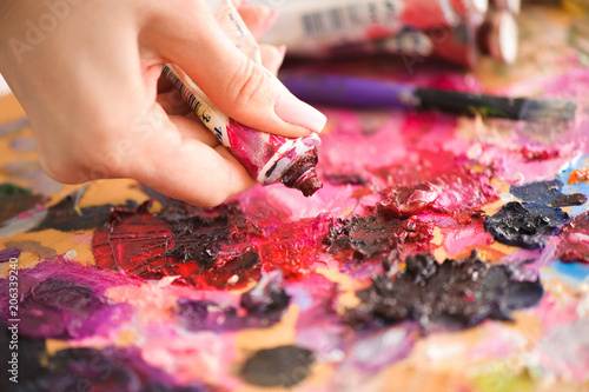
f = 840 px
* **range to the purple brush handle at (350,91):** 358 mm.
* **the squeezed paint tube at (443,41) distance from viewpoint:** 373 mm.
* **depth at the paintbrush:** 347 mm.
